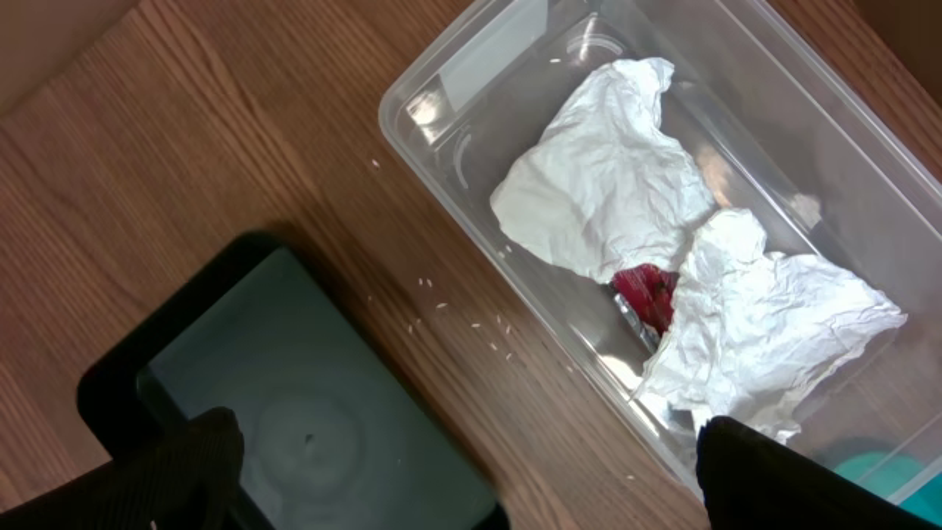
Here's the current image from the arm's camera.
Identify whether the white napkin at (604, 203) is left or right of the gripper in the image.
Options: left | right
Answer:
right
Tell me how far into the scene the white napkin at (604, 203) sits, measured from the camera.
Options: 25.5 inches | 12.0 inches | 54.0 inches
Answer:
12.0 inches
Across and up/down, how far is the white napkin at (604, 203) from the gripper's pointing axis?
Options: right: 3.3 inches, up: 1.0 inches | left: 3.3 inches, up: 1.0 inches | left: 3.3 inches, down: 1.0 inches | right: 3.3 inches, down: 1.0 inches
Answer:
right: 3.3 inches, down: 1.0 inches
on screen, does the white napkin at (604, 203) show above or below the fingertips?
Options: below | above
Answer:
above
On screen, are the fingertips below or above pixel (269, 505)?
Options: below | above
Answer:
above
